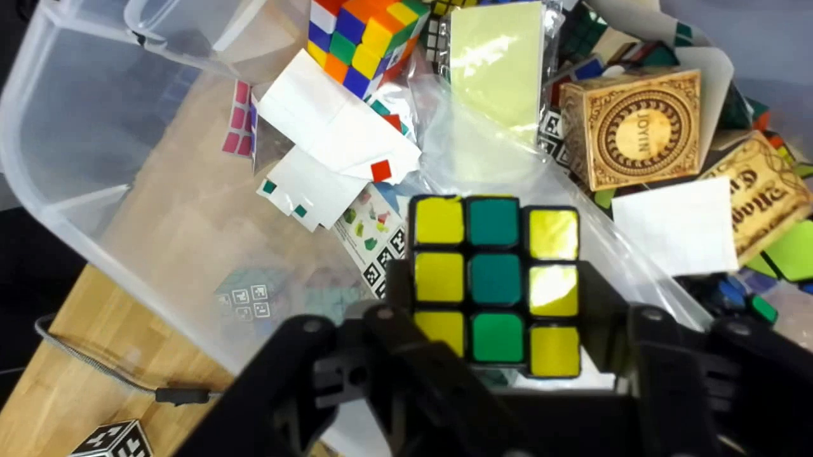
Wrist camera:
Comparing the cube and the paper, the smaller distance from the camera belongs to the cube.
